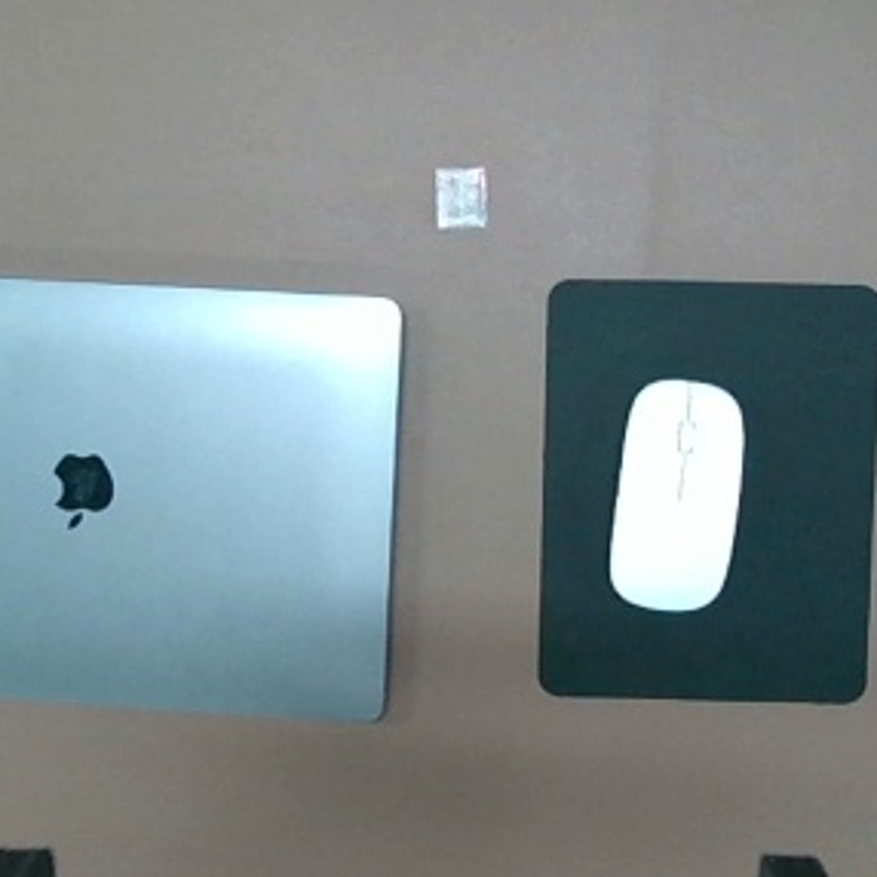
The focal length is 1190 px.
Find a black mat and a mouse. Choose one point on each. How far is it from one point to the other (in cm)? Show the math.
Black mat: at (829, 633), depth ≈ 59.0 cm
Mouse: at (682, 498), depth ≈ 58.8 cm
Difference in the image plane ≈ 10.0 cm
Depth difference = 59.0 - 58.8 = 0.2 cm
Straight-line distance = sqrt(difference in the image plane^2 + depth difference^2) = sqrt(10.0^2 + 0.2^2) = 10.0 cm
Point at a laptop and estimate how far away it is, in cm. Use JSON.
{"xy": [96, 492], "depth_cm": 59.0}
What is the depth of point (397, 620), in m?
0.60
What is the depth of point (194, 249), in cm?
59.0
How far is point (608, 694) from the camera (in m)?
0.60
